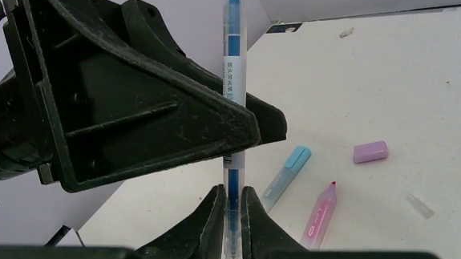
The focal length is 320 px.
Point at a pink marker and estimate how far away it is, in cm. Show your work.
Pixel: (313, 235)
Edges: (313, 211), (330, 219)
Apparent size = sqrt((330 - 313)**2 + (219 - 211)**2) = 19 px
Actual size ~ 2.3 cm
Distance = focal length * actual size / apparent size = 320 * 2.3 / 19 = 38.7 cm
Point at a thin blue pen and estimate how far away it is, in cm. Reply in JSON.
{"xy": [235, 29], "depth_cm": 12.5}
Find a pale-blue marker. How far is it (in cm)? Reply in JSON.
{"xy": [301, 155], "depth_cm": 46.1}
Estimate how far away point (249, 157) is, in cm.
53.8
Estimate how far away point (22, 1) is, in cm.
12.9
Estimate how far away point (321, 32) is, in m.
0.690
